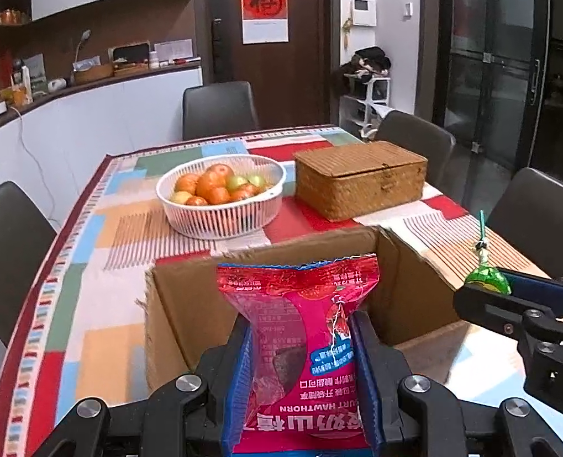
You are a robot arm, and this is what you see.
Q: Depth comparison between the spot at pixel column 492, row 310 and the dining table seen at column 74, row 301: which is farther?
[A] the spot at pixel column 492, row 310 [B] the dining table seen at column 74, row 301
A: [B]
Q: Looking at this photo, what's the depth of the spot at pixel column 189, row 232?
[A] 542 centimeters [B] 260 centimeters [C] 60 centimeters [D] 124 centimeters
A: [C]
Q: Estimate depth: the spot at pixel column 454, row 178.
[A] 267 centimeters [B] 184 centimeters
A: [B]
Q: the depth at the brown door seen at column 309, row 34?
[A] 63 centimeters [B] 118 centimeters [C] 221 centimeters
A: [C]
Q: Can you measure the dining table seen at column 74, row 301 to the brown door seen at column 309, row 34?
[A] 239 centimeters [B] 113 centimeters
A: [A]
